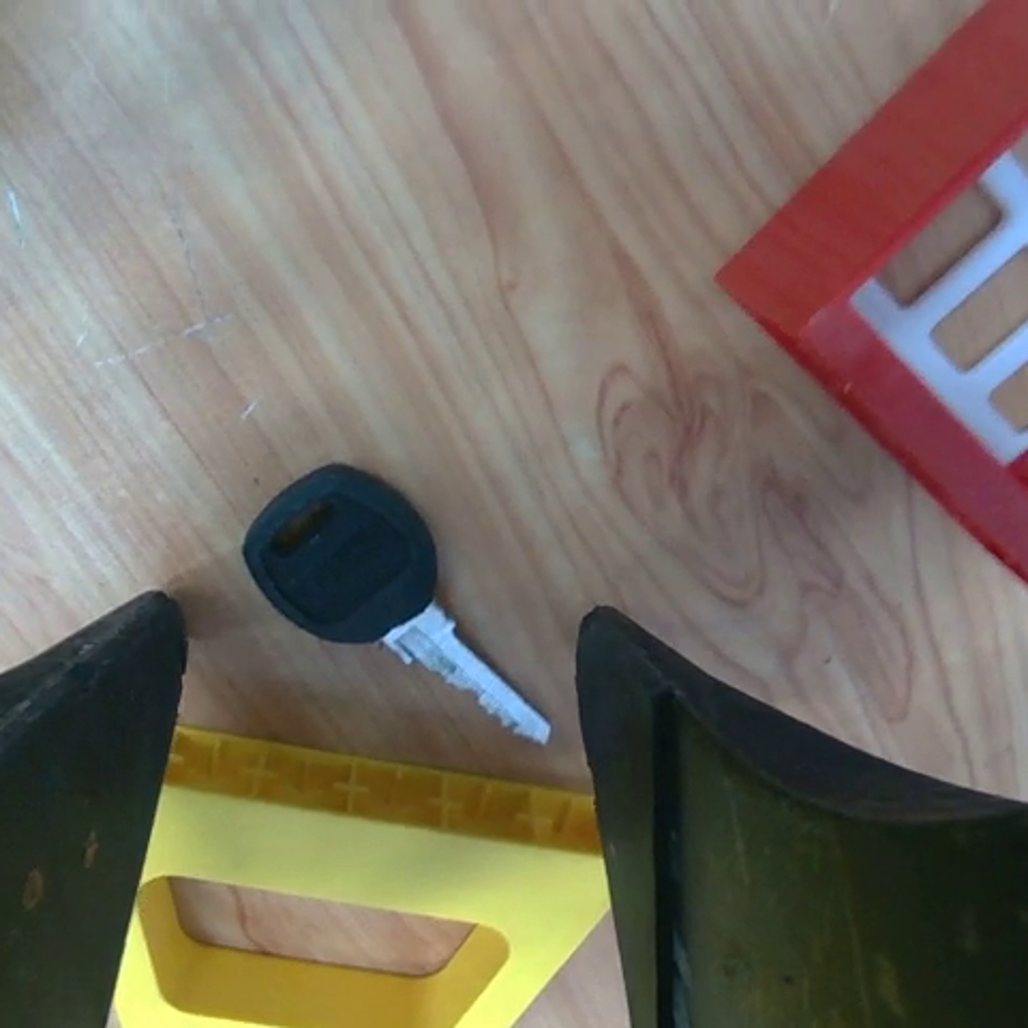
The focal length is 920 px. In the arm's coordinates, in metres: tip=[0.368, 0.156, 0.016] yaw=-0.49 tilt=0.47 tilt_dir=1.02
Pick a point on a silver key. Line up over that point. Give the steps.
Silver key: at (425, 641)
Where the gripper would land: (376, 619)
Gap right in the picture ≈ 0.008 m
Gap up in the picture ≈ -0.004 m
Picture right, in the arm's axes = (cos(yaw), sin(yaw)) = (cos(-0.49), sin(-0.49)) = (0.882, -0.471)
Picture up, in the arm's axes = (-sin(yaw), cos(yaw)) = (0.471, 0.882)
Move = gap right * picture right + gap up * picture up = 0.008 * (0.882, -0.471) + (-0.004) * (0.471, 0.882) = (0.005, -0.007) m
New position = tip + move = (0.368, 0.156) + (0.005, -0.007) = (0.373, 0.149) m
Distance to move = sqrt(0.005^2 + (-0.007)^2) = 0.009 m
Lined up to begin with (within 0.02 m)? 0.009 < 0.02, so yes
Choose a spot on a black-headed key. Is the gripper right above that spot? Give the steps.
Black-headed key: at (343, 566)
Where the gripper would land: (376, 619)
Gap right in the picture ≈ -0.004 m
Gap up in the picture ≈ 0.012 m
Picture right, in the arm's axes = (cos(yaw), sin(yaw)) = (cos(-0.49), sin(-0.49)) = (0.882, -0.471)
Picture up, in the arm's axes = (-sin(yaw), cos(yaw)) = (0.471, 0.882)
Move = gap right * picture right + gap up * picture up = -0.004 * (0.882, -0.471) + 0.012 * (0.471, 0.882) = (0.002, 0.012) m
New position = tip + move = (0.368, 0.156) + (0.002, 0.012) = (0.370, 0.168) m
Distance to move = sqrt(0.002^2 + 0.012^2) = 0.012 m
Lined up (within 0.02 m)? 0.012 < 0.02, so yes
